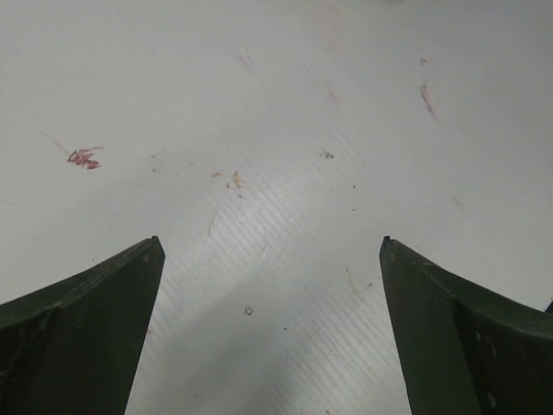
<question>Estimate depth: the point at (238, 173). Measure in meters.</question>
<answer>0.231 meters</answer>
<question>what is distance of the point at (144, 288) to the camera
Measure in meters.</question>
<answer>0.136 meters</answer>
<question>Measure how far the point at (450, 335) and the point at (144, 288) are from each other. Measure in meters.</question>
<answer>0.096 meters</answer>
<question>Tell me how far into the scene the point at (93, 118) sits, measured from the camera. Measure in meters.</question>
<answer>0.222 meters</answer>
